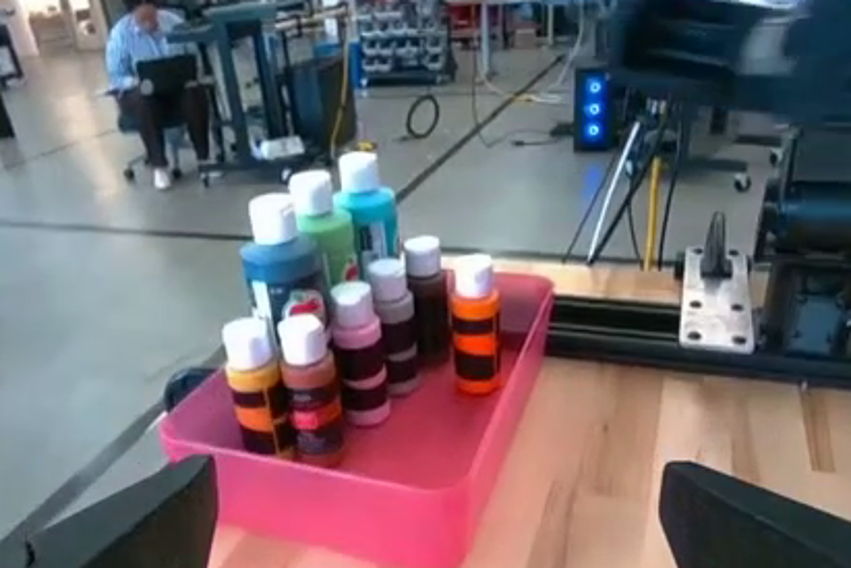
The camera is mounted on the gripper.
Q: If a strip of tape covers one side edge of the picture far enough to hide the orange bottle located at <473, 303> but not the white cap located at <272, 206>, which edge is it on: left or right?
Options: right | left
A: right
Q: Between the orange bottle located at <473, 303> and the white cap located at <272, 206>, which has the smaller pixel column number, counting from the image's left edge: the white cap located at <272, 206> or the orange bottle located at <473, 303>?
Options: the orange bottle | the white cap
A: the white cap
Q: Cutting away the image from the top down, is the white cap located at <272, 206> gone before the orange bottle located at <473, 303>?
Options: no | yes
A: yes
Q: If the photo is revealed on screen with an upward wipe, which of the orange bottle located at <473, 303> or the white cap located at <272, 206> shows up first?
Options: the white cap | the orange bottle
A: the orange bottle
